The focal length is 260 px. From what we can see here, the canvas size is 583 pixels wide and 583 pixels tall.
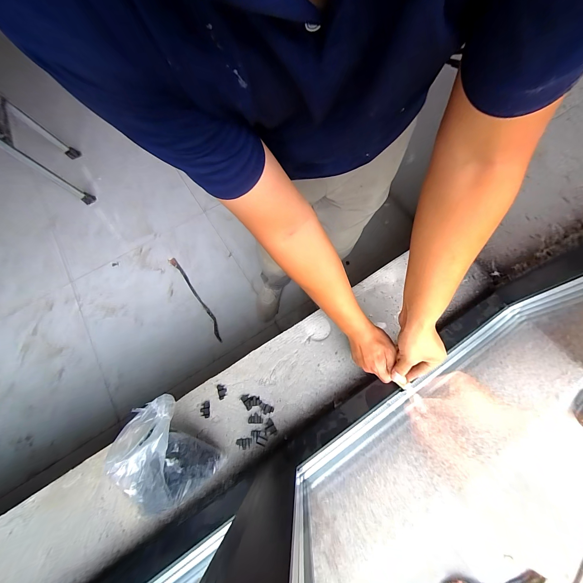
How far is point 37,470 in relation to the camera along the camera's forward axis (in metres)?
1.073

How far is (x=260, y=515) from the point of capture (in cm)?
41.9

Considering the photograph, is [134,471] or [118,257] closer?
[134,471]

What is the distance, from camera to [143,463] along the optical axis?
0.400 meters

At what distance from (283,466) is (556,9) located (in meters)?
0.599

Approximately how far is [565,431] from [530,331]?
1.593 metres

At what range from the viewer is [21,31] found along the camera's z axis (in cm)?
16.7

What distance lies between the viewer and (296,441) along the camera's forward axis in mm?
497

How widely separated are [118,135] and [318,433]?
6.910ft

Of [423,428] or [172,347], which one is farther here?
[172,347]

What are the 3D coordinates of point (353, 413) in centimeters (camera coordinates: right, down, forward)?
(12.1, 23.8, 50.3)

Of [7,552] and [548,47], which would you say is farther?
[7,552]

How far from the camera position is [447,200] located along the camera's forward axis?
12.05 inches

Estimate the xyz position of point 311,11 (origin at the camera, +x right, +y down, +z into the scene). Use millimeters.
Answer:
(12, -178, 163)

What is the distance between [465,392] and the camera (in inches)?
22.09

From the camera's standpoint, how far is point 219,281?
1.359 meters

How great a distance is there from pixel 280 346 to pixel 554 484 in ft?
6.519

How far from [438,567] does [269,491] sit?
1.534m

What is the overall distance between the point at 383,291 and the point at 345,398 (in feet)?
0.904

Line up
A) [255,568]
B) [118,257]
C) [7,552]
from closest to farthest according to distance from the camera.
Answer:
[255,568], [7,552], [118,257]

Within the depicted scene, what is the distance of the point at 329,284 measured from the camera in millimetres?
427

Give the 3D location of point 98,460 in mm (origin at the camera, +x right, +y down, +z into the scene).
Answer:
(-401, 350, 533)

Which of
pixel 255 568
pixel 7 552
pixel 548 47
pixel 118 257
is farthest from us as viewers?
pixel 118 257
